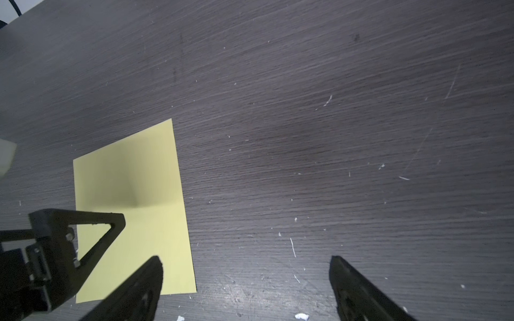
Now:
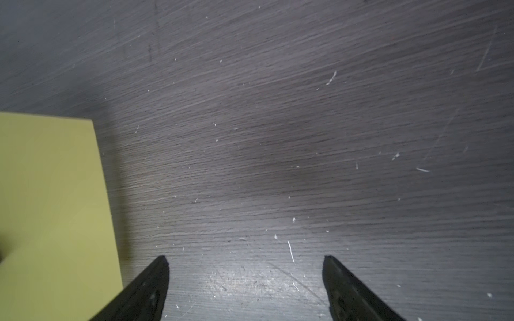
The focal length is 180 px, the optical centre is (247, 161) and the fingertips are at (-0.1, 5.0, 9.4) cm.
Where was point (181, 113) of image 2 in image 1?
[199, 126]
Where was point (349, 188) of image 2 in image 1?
[343, 193]
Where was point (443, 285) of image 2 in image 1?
[424, 277]
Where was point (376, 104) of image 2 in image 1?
[365, 122]
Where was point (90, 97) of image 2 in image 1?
[119, 110]
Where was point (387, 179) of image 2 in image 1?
[374, 185]
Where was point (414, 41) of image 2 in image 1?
[395, 73]
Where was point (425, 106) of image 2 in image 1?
[405, 125]
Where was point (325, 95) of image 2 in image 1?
[322, 114]
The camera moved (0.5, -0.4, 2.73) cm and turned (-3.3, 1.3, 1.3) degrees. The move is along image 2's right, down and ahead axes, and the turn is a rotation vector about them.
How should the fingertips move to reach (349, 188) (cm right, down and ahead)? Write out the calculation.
Match in image 1: (343, 193)
Lens distortion: small
With the camera's turn undone = (343, 193) rotated by (3.3, -1.3, -1.3) degrees = (338, 180)
Disparity in x = 338 - 349 = -11 px
Pixels from centre = 338 - 247 = 91 px
Depth = (focal length × move right - pixels from centre × move ahead) / disparity = (180 × 0.5 - 91 × 2.73) / (-11) = (90 - 248.43) / (-11) = -158.43 / (-11) = 14.4 cm
Right of the camera ≈ 8.2 cm
Down from the camera ≈ 2.0 cm
Offset = (right, down, depth) - fingertips = (8.2, 2.0, 14.4) - (-0.1, 5.0, 9.4) = (8.3, -3.0, 5.0) cm
Would closing now pinch that exact spot? no
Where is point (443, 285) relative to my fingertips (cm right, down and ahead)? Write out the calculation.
Match in image 1: (424, 277)
Lens distortion: small
With the camera's turn undone = (424, 277) rotated by (3.3, -1.3, -1.3) degrees = (413, 257)
Disparity in x = 413 - 443 = -30 px
Pixels from centre = 413 - 247 = 166 px
Depth = (focal length × move right - pixels from centre × move ahead) / disparity = (180 × 0.5 - 166 × 2.73) / (-30) = (90 - 453.18) / (-30) = -363.18 / (-30) = 12.1 cm
Right of the camera ≈ 13.3 cm
Down from the camera ≈ 7.8 cm
Offset = (right, down, depth) - fingertips = (13.3, 7.8, 12.1) - (-0.1, 5.0, 9.4) = (13.4, 2.8, 2.7) cm
Would closing now pinch that exact spot? no
